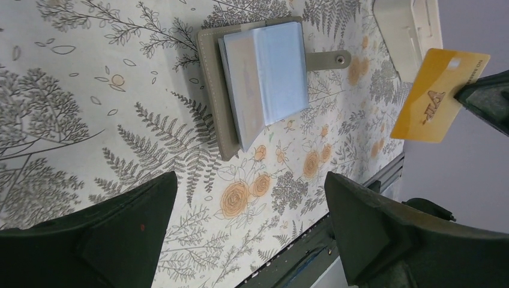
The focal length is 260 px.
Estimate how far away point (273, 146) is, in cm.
30.2
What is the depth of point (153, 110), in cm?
19.0
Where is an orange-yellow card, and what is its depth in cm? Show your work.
Pixel: (451, 68)
Edge pixels: (419, 140), (459, 52)
Size in pixels = √((459 − 419)² + (140 − 52)²) = 97 px
Real size ≈ 8.3 cm
Distance = focal length × real size ÷ size in pixels = 260 × 8.3 ÷ 97 = 22.2 cm
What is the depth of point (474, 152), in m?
0.634
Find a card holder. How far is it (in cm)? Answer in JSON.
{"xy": [334, 59], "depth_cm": 30.0}
